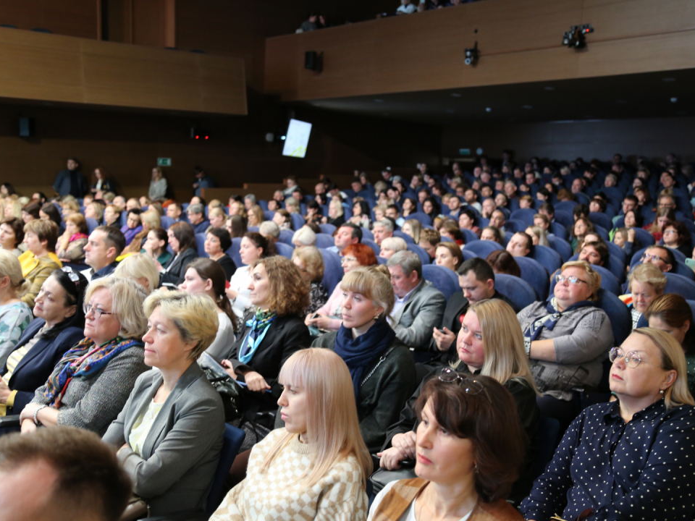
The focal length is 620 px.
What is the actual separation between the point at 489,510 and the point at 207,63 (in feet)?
36.0

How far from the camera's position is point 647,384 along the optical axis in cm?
183

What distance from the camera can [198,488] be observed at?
1950 millimetres

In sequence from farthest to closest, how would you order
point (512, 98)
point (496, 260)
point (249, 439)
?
point (512, 98)
point (496, 260)
point (249, 439)

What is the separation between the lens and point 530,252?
16.6 ft

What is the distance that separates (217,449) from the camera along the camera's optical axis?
78.6 inches

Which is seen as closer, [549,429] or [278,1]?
[549,429]

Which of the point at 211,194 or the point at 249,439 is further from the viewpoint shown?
the point at 211,194

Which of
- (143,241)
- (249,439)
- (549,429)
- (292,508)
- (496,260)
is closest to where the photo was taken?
(292,508)

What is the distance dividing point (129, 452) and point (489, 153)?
1533 centimetres

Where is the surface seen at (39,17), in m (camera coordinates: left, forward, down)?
(5.47, 11.07, -4.32)

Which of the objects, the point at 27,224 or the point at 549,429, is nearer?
the point at 549,429

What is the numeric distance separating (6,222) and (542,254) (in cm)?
430

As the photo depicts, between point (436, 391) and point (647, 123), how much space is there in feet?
46.4

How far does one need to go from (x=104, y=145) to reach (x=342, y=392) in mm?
11514

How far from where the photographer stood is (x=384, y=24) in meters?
10.4

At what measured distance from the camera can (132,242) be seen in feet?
17.5

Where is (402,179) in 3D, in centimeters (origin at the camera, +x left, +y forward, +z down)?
(-117, 1321, -171)

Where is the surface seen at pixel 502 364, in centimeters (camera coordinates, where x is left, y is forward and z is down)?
(-53, 215, 36)

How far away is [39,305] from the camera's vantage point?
2753mm

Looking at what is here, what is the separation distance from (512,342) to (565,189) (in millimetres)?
7673

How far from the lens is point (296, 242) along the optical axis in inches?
213

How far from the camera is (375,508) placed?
160 cm
